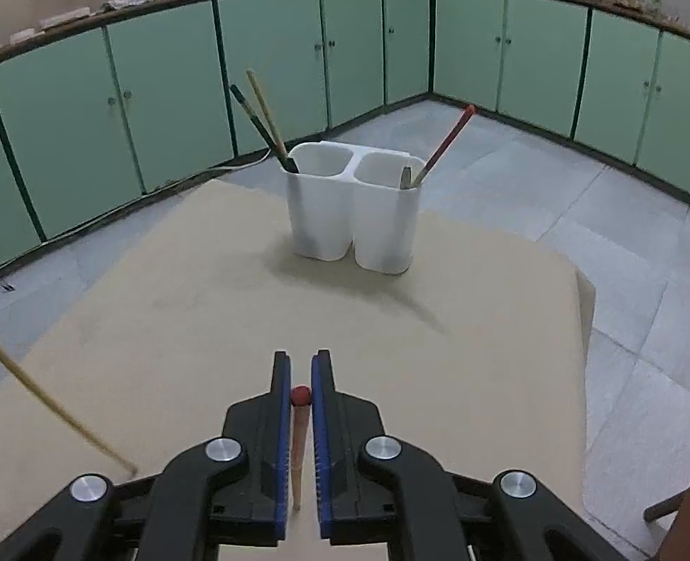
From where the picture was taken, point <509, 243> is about 55.8 centimetres away.
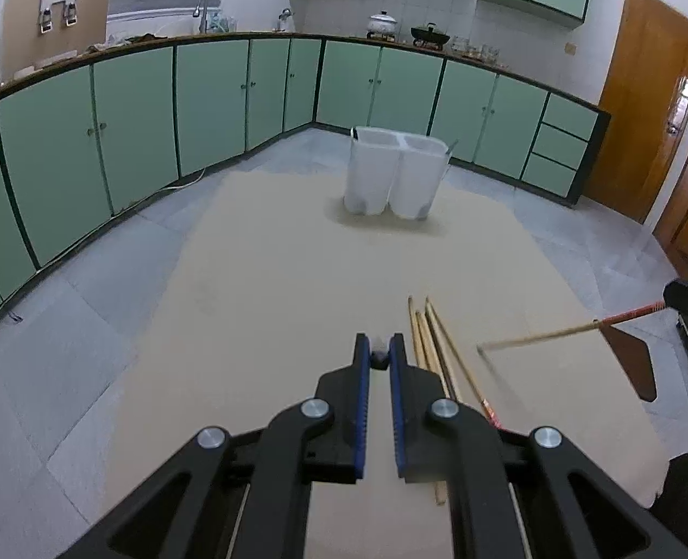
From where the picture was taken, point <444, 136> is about 216.9 centimetres away.
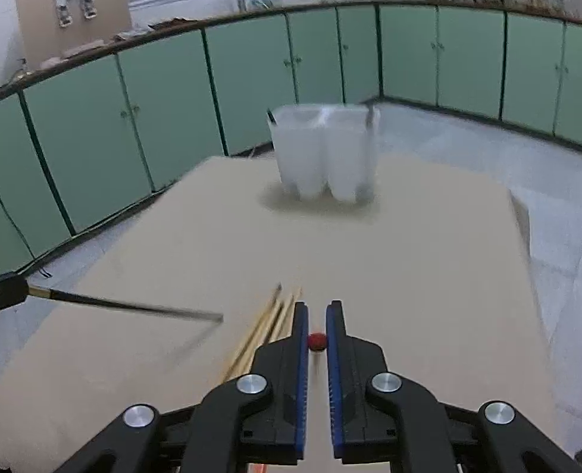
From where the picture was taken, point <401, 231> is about 46.5 centimetres away.
